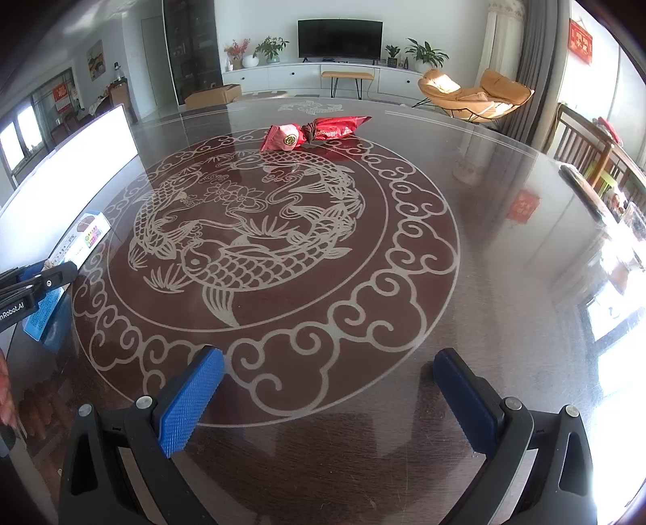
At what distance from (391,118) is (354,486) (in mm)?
425

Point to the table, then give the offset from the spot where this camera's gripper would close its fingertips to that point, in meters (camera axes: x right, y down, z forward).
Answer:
[505, 283], offset (0.124, -0.032, 0.013)

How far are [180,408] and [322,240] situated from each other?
0.127 m

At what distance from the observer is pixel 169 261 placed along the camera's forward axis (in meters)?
0.152

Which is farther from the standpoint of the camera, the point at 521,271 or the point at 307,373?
the point at 521,271

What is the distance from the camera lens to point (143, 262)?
0.152 m

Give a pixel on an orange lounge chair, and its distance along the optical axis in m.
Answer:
(472,97), 1.098 m

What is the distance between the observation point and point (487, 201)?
19.8 cm

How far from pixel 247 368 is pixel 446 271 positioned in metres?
0.130

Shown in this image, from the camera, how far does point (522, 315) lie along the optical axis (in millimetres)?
127

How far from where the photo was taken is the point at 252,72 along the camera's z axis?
199.2 cm

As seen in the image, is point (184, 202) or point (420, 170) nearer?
point (184, 202)

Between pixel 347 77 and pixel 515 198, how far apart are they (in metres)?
2.407

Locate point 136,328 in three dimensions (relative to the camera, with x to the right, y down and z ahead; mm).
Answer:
(-120, 32, 121)

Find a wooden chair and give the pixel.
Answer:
(598,150)

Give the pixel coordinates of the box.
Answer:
(87, 236)

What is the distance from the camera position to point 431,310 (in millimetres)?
131

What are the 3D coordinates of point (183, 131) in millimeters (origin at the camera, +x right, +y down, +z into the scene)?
(-252, -256, 327)

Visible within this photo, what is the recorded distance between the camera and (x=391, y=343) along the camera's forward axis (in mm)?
120

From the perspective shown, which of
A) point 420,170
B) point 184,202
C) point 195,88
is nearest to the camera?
point 184,202

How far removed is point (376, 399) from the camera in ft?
0.341
